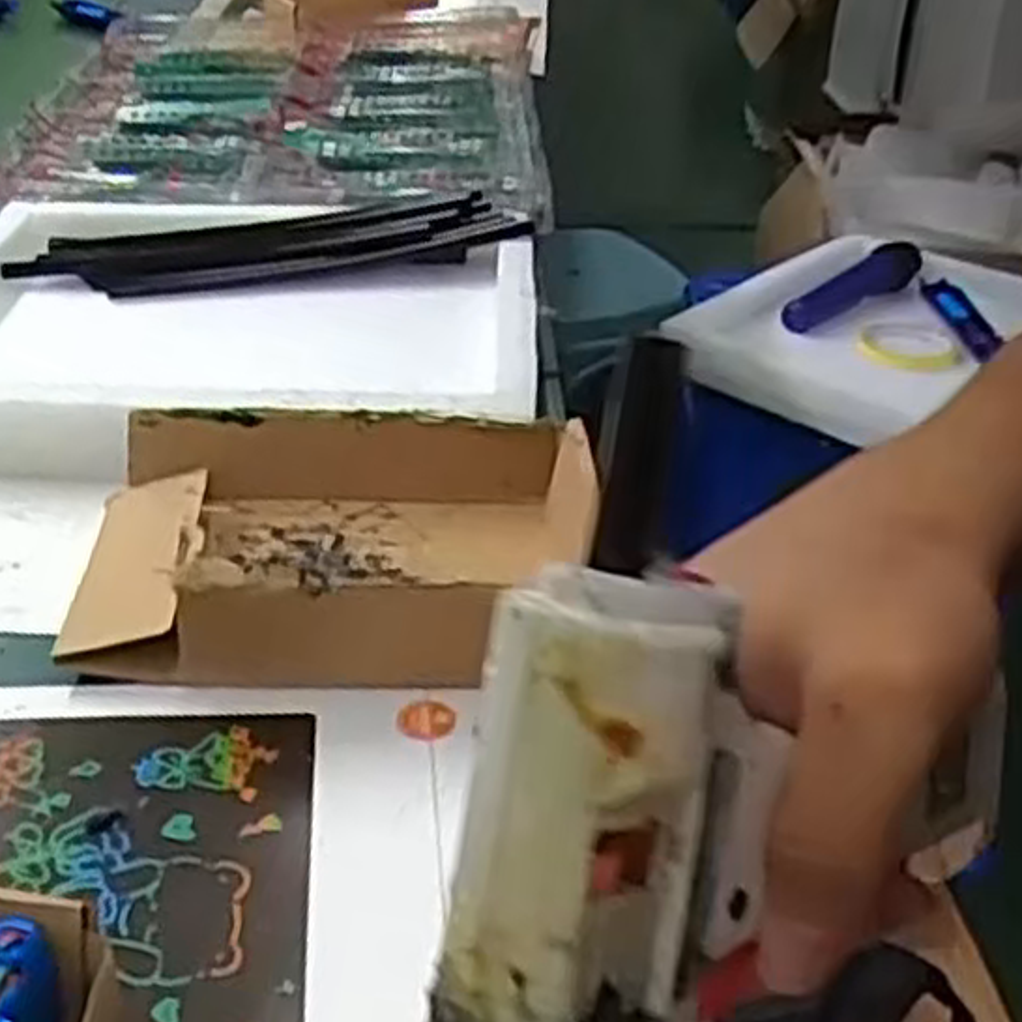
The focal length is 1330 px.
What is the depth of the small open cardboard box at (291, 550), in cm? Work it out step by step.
Endpoints: (91, 550), (587, 550)
Physical size ~ 21.8 cm
Apparent size = 587 - 91 = 496 px
Depth = focal length * physical size / apparent size = 1330 * 21.8 / 496 = 58.5 cm
